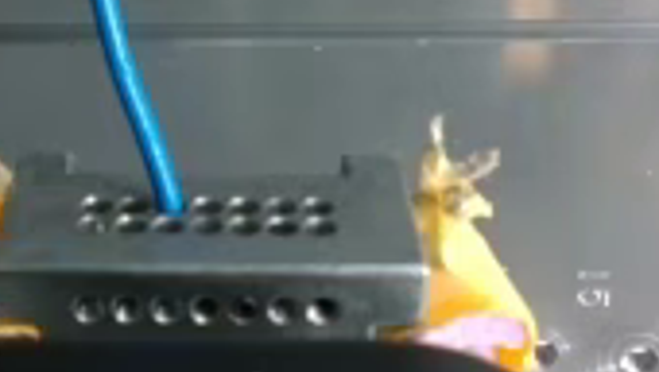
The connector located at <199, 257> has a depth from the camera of 4.4 inches.
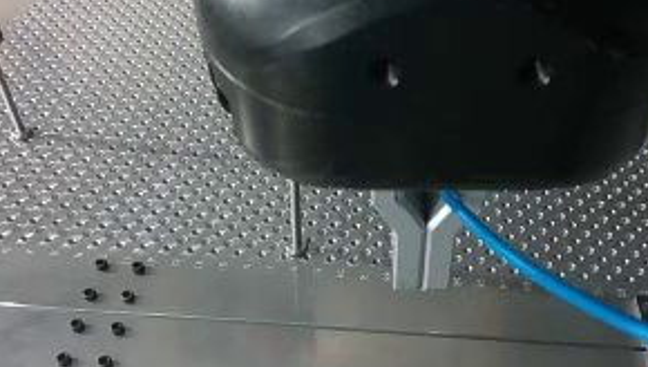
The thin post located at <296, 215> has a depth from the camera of 21.9 inches.
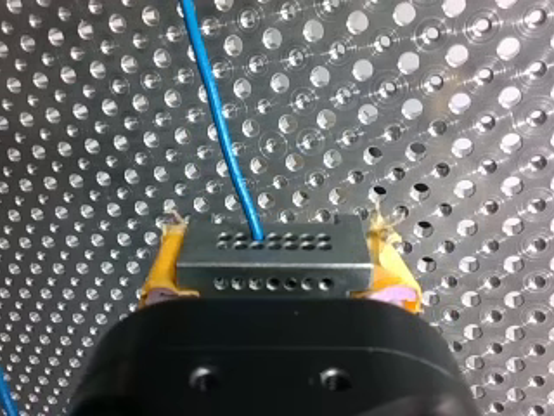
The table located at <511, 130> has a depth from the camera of 8.9 inches.
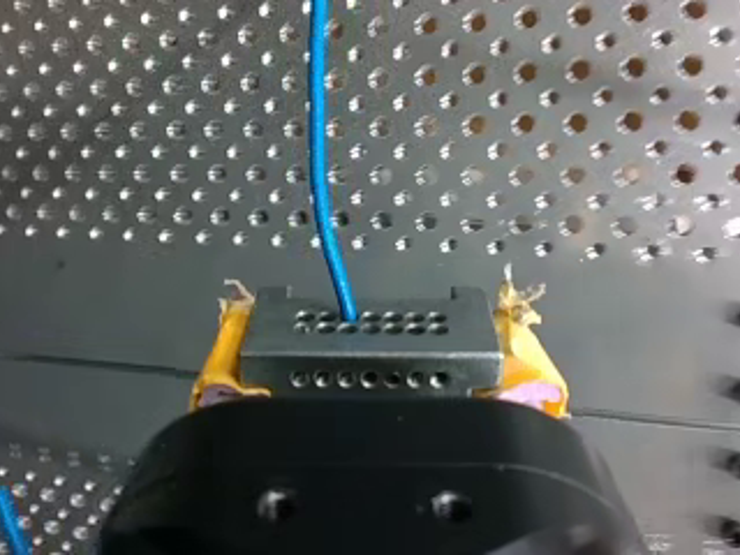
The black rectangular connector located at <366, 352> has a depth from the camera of 4.4 inches.
